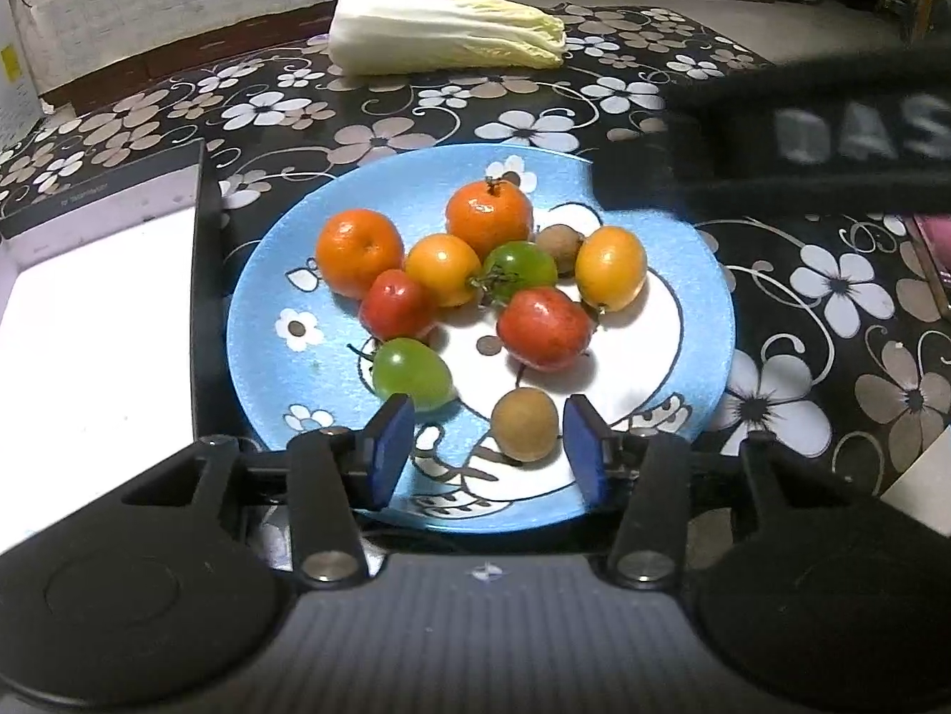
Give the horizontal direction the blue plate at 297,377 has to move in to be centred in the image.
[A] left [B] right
B

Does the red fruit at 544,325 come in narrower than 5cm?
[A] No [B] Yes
B

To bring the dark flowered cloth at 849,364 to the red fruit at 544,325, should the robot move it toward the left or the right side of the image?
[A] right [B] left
B

